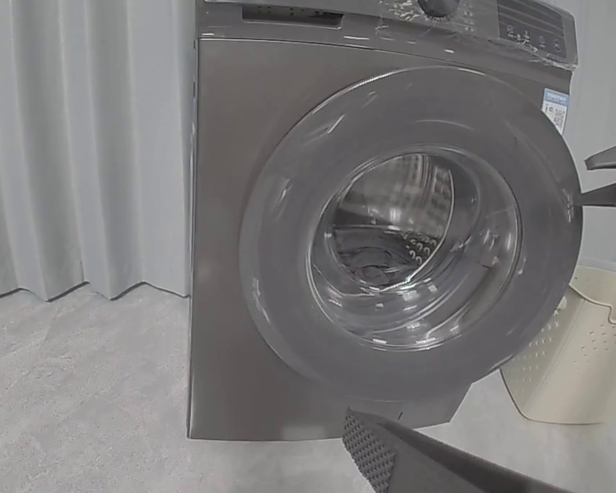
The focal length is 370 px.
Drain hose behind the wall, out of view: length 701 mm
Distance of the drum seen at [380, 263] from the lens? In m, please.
Somewhere near 0.723 meters.
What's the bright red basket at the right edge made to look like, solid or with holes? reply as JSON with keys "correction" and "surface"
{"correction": "the basket is cream, not bright red", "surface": "with holes"}
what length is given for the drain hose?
701 mm
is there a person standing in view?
No, there's nobody in view.
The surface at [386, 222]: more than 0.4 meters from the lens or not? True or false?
true
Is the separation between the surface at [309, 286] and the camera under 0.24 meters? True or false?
false
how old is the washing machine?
Can't tell from a photo.
